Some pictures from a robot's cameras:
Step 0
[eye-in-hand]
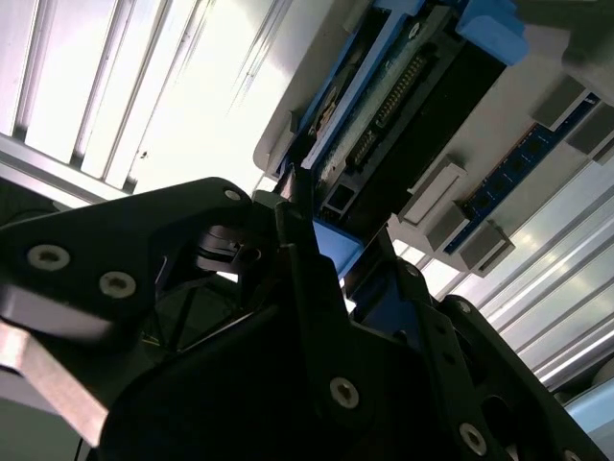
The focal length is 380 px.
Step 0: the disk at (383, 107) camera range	115 millimeters
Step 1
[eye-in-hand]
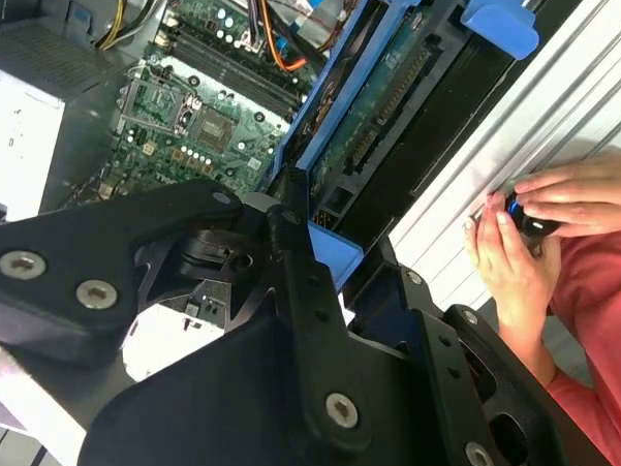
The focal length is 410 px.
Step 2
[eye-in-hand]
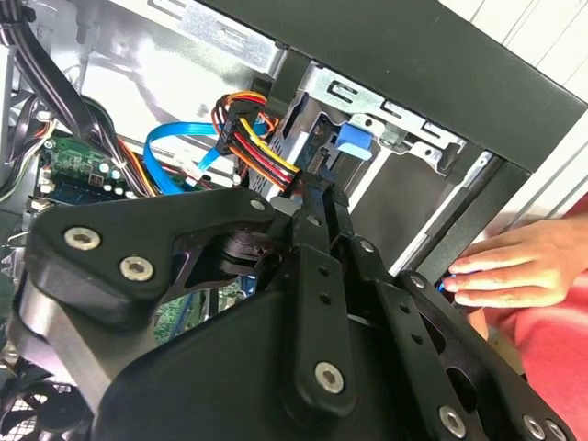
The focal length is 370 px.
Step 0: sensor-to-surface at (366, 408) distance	62 millimeters
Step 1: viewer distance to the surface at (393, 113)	117 millimeters
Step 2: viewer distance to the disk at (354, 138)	167 millimeters
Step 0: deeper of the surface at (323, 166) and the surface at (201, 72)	the surface at (201, 72)
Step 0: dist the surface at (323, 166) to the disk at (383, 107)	33 millimeters
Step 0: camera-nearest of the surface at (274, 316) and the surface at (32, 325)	the surface at (32, 325)
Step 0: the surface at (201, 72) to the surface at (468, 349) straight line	226 millimeters
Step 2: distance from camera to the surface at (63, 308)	65 millimeters
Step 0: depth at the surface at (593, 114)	252 millimeters
